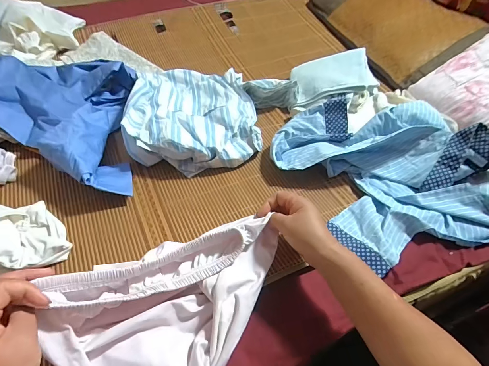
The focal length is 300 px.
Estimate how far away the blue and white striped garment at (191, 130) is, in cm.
66.7
